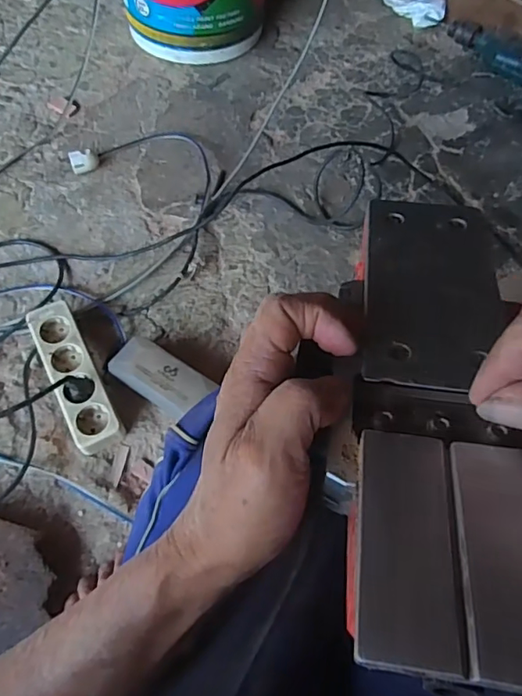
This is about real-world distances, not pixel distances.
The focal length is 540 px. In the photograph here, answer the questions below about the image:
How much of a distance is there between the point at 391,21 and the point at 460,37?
5.84 inches

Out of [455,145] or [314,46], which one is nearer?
[455,145]

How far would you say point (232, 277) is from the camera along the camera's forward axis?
793 millimetres

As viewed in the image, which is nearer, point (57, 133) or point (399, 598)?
point (399, 598)

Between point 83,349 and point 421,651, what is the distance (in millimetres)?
597

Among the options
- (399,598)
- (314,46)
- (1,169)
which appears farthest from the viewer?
(314,46)

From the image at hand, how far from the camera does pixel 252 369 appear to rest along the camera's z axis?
0.250 metres

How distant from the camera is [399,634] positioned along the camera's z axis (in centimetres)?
19.4

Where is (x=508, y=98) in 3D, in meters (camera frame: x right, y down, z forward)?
(0.462, -0.468, 0.978)

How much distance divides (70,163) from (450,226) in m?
0.730

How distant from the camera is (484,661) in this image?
18.9cm

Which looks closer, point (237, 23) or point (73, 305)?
point (73, 305)

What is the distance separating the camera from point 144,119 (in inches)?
36.90

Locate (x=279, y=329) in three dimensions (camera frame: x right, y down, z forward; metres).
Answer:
(0.009, -0.010, 0.255)

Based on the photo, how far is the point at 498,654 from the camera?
0.190m

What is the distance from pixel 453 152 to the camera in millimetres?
918

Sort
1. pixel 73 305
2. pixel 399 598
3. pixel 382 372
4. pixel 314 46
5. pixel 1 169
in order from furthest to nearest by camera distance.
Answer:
pixel 314 46, pixel 1 169, pixel 73 305, pixel 382 372, pixel 399 598

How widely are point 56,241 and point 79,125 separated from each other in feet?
0.841

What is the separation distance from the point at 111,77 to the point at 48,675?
998 millimetres

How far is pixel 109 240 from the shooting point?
32.28 inches

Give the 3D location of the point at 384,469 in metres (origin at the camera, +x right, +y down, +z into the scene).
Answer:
(0.053, 0.051, 0.235)

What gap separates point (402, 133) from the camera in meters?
0.940

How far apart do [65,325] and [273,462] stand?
0.560m
